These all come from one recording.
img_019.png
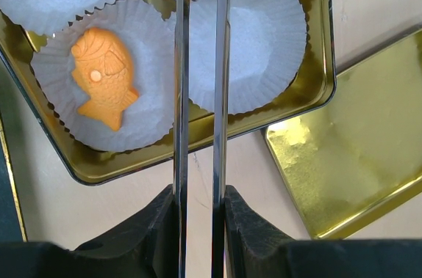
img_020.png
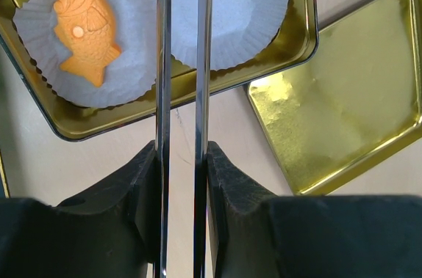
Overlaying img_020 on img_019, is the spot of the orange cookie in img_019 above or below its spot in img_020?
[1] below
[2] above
[1]
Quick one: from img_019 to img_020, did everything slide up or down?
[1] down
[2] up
[2]
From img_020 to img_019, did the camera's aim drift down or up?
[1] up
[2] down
[1]
